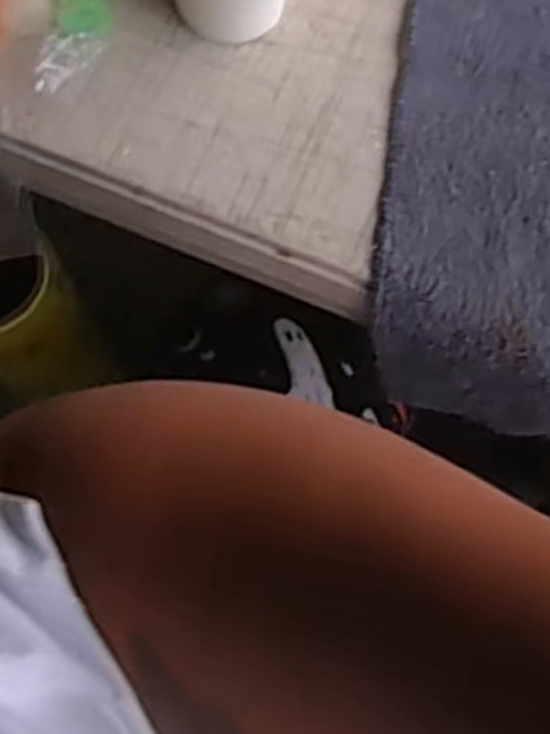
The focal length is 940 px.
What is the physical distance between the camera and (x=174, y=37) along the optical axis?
0.398 metres

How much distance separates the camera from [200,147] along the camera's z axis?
0.386m

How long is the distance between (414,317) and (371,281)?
0.88 inches

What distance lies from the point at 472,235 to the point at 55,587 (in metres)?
0.226

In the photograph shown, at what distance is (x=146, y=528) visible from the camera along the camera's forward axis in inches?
8.35

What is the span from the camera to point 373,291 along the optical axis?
1.242 feet

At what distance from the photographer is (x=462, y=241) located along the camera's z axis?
1.224ft

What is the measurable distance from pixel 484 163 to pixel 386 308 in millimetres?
74

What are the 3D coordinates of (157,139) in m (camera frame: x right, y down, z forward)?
(-0.050, -0.097, 0.387)

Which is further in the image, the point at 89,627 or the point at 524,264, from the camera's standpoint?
the point at 524,264

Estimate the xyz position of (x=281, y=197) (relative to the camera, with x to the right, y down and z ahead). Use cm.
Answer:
(0.3, -7.1, 38.0)

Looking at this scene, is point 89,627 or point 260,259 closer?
point 89,627

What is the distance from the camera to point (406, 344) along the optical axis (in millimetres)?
393

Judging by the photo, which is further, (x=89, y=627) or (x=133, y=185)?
(x=133, y=185)

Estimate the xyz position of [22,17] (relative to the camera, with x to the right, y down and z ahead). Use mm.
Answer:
(-108, -149, 384)

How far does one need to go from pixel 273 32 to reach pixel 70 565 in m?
0.265

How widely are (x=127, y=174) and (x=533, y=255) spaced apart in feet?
0.557

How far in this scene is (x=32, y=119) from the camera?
0.388m

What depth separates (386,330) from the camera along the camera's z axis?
0.390m

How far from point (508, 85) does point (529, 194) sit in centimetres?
5.2

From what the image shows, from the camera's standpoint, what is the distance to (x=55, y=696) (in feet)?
0.678
